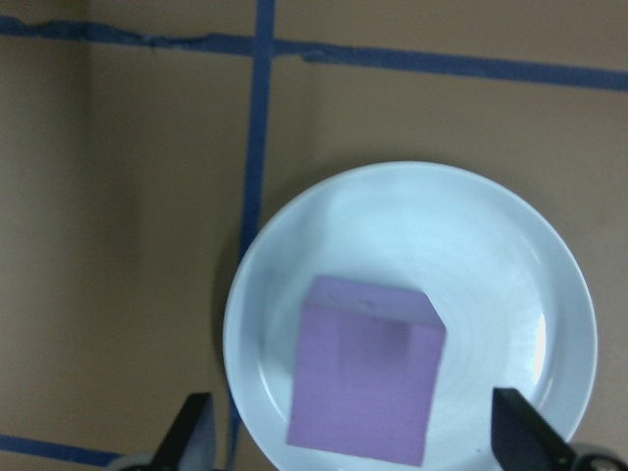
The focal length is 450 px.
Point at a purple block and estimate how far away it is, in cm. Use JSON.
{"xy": [371, 339], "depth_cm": 18.0}
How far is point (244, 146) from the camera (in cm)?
24.4
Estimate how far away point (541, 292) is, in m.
0.24
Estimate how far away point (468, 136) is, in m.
0.23
